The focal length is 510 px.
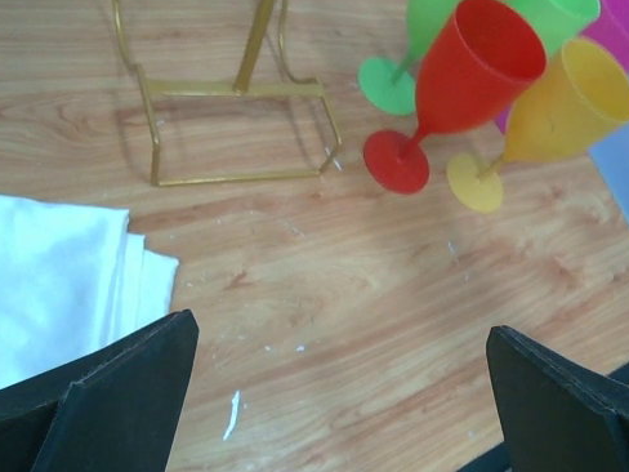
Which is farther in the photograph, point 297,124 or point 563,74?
point 297,124

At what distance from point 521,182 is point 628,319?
0.643 ft

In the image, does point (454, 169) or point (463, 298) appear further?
point (454, 169)

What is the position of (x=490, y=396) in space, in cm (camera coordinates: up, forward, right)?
(-14.2, 43.0, 15.6)

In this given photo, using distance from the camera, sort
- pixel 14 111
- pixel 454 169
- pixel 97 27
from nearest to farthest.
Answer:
pixel 14 111, pixel 97 27, pixel 454 169

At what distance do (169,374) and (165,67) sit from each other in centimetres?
38.3

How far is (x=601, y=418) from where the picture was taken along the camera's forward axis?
0.079 metres

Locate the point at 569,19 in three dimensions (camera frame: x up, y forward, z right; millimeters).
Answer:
(185, 428, 218)

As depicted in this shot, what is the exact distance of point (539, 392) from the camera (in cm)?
10.5

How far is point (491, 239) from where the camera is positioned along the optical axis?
51.2 cm

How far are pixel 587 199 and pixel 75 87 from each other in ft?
1.837

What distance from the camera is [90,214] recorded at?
35.1 cm

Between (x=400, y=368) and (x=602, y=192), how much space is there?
15.66 inches

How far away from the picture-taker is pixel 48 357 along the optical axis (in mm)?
307

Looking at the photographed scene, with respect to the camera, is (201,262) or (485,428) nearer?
(201,262)

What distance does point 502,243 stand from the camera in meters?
0.515

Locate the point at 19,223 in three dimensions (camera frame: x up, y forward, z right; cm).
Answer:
(0.7, 33.5, -19.0)

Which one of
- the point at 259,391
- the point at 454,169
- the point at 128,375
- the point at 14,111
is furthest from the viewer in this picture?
the point at 454,169

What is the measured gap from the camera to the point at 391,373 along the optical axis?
1.328 ft

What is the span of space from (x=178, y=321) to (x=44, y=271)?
0.233 metres

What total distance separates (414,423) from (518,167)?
336 millimetres

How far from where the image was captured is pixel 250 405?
1.161ft

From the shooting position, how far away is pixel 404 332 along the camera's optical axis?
0.426 m
